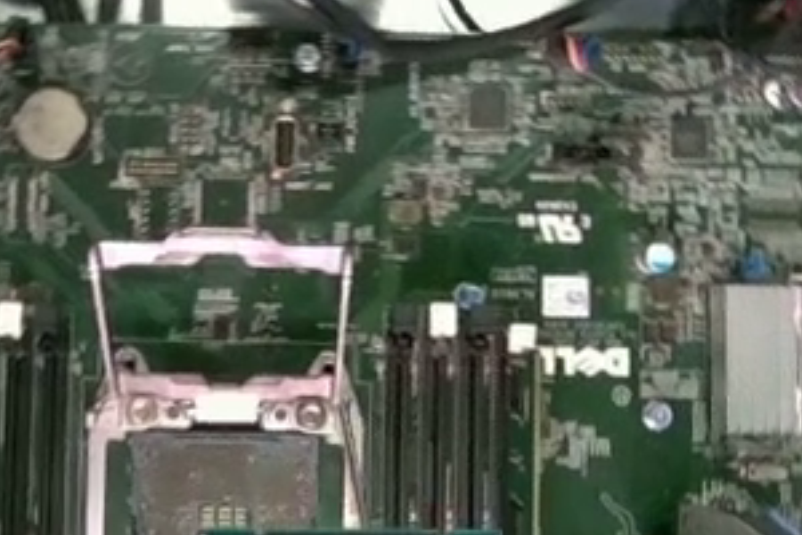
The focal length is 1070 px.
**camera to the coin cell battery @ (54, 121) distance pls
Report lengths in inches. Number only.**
11.6

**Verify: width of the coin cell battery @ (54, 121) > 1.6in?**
No.

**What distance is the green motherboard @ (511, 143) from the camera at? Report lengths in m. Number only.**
0.302

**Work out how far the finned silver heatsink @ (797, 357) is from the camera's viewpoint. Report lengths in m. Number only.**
0.288

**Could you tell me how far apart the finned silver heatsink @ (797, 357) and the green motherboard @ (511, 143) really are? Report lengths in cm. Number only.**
9.7

